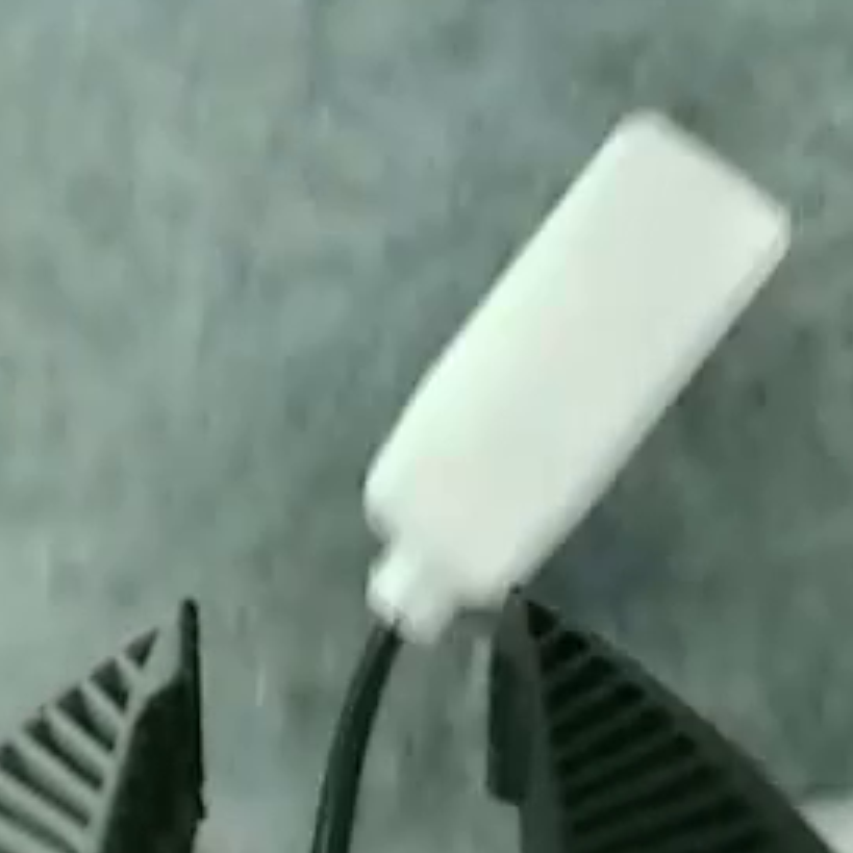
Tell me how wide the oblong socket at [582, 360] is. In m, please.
0.021m
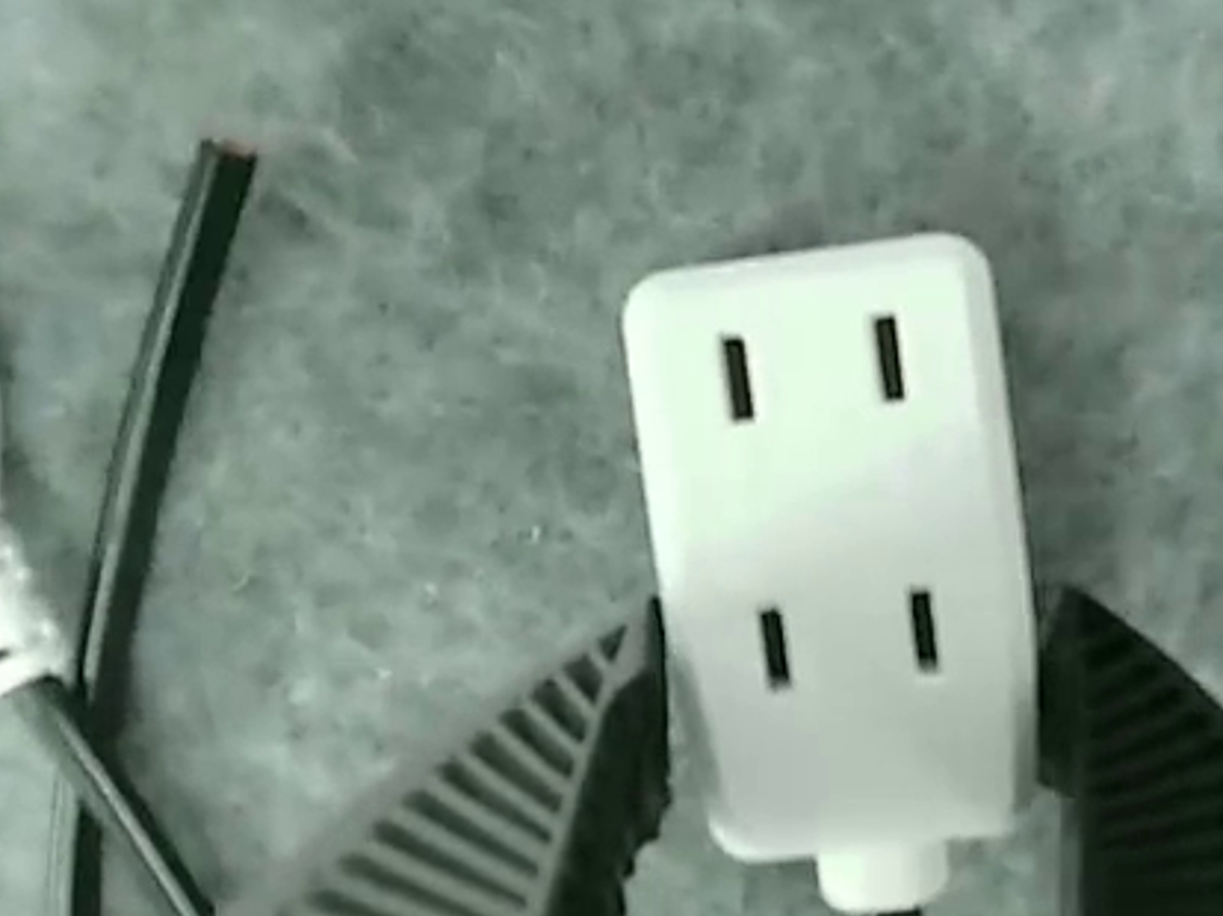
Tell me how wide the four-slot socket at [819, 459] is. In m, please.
0.029m
